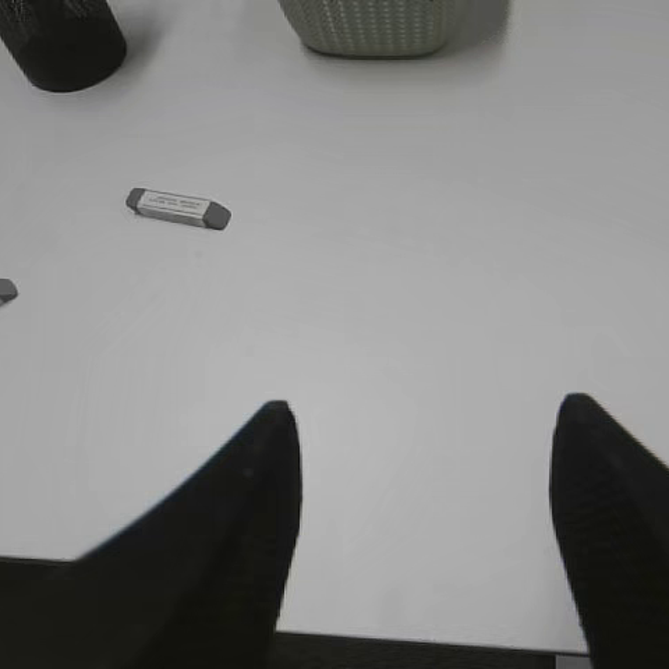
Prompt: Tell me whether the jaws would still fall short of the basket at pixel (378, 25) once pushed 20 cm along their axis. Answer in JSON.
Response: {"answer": true}

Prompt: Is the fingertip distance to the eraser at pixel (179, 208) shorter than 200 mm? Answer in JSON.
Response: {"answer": false}

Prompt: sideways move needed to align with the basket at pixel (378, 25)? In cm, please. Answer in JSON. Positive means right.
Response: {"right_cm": -2.7}

